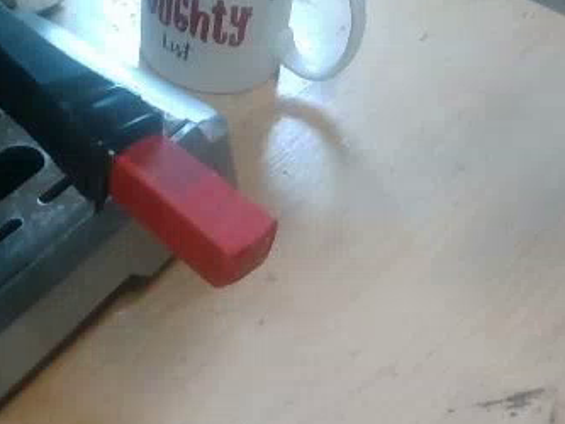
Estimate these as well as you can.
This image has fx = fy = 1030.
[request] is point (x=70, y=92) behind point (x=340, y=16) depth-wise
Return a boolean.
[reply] False
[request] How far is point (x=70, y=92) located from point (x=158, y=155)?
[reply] 32 mm.
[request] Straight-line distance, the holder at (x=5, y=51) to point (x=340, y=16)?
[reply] 351 mm.
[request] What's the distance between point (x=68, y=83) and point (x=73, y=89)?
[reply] 3 mm.
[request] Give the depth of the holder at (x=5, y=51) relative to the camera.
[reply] 307 mm.
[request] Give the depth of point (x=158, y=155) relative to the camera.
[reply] 292 mm.
